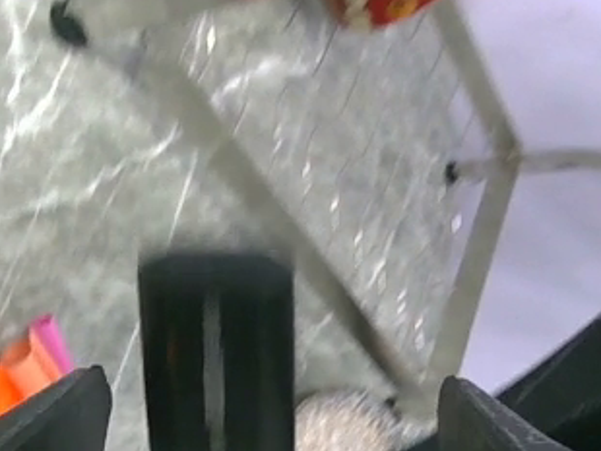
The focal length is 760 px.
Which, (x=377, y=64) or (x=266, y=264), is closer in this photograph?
(x=266, y=264)

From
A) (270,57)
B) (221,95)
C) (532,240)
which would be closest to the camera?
(221,95)

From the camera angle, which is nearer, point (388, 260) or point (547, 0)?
point (388, 260)

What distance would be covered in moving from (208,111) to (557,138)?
438mm

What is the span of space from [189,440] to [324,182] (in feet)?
1.433

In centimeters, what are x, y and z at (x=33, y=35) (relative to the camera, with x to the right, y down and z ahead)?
(-12.1, -8.6, 35.4)

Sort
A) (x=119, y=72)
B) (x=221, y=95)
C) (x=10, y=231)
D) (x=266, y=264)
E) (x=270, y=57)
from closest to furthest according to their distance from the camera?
(x=266, y=264), (x=10, y=231), (x=119, y=72), (x=221, y=95), (x=270, y=57)

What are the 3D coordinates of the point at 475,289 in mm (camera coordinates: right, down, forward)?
(151, 55, 650)

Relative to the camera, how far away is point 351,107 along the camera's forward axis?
1.977 feet

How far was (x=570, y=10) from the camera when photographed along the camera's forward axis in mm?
787

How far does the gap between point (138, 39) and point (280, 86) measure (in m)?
0.131

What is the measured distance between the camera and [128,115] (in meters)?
0.400

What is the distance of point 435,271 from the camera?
0.688 metres

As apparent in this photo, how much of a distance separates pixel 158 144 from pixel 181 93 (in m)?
0.036

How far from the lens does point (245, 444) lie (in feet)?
0.431

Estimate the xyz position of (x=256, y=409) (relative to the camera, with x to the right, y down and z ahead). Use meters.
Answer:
(-0.008, 0.032, 0.129)

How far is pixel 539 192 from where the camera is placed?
76.2 centimetres

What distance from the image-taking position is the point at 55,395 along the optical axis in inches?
4.84

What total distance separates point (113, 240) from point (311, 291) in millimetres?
186

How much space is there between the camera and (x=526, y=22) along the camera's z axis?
0.810 m

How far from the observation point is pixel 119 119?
0.393 m

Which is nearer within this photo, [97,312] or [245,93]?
[97,312]

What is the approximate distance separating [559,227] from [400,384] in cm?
27.2
